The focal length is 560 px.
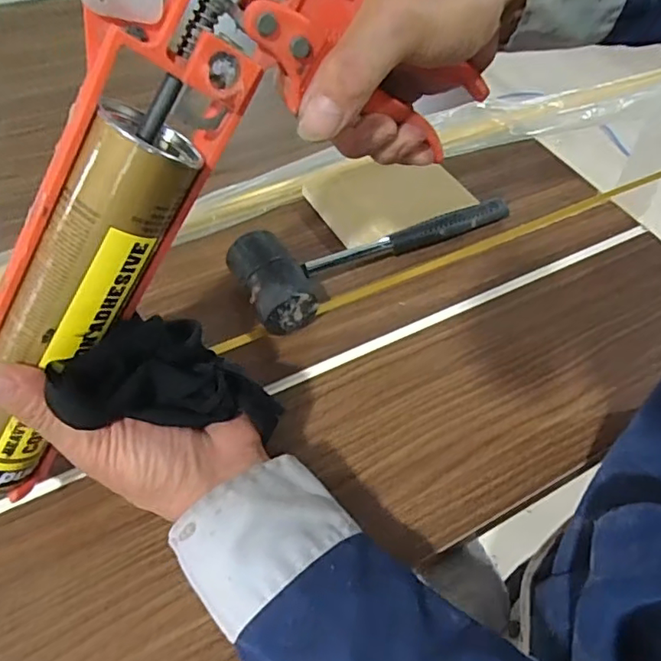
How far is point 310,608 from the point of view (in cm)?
25.1

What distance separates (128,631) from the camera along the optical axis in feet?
1.02

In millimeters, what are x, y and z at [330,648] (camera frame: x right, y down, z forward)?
(0, 137, 242)

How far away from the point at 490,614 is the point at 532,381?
0.17m

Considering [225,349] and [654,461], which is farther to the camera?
[225,349]

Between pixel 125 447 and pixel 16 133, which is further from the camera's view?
pixel 16 133

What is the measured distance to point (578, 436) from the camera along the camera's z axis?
0.40 metres

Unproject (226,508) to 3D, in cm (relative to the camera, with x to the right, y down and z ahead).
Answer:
(-5.1, 8.6, 27.2)

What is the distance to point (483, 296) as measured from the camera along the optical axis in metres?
0.47

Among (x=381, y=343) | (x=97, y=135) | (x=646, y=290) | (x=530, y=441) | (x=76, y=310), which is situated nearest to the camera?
(x=97, y=135)

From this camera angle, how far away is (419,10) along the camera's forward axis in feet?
0.74

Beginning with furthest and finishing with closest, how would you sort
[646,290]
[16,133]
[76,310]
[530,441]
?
[16,133], [646,290], [530,441], [76,310]

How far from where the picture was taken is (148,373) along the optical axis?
0.892ft

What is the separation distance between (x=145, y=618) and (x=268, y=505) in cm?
11.2

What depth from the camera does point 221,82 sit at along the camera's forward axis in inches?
9.33

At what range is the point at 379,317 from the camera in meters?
0.45

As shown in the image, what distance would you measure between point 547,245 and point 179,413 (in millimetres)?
377

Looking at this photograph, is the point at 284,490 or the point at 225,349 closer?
the point at 284,490

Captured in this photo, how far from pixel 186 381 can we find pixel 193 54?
5.90 inches

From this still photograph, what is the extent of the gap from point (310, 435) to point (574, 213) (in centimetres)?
34.8

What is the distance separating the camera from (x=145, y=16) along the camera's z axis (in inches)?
8.55

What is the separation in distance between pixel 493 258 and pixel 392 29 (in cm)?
30.5

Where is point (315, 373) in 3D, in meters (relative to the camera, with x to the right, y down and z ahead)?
(-0.011, 0.032, 0.418)
